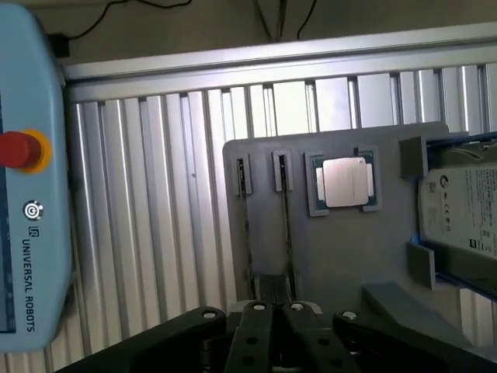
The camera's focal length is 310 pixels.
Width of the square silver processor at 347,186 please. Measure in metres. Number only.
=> 0.047
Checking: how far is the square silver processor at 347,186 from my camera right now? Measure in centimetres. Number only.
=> 26.7
